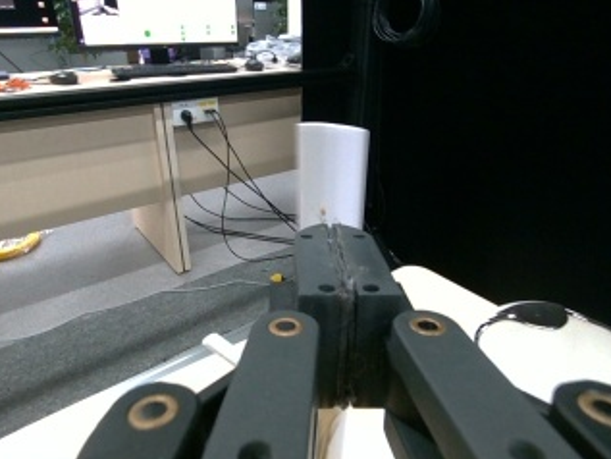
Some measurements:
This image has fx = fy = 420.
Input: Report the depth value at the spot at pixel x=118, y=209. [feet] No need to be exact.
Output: 5
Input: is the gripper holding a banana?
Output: no, it isn't
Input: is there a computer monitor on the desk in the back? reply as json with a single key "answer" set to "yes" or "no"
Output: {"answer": "yes"}
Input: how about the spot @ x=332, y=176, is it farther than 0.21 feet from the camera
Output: yep
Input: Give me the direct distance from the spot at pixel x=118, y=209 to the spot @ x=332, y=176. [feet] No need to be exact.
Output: 5
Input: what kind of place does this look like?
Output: an office or lab
